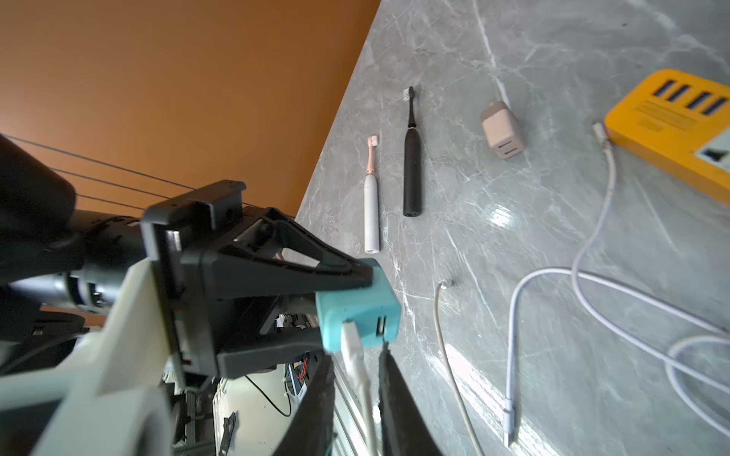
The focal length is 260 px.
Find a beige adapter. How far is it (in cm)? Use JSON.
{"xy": [500, 125], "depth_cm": 27.5}
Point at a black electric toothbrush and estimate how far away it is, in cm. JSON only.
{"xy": [411, 157], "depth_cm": 39.3}
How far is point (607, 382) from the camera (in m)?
0.203
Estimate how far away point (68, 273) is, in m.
0.137
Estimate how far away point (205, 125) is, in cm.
57.0
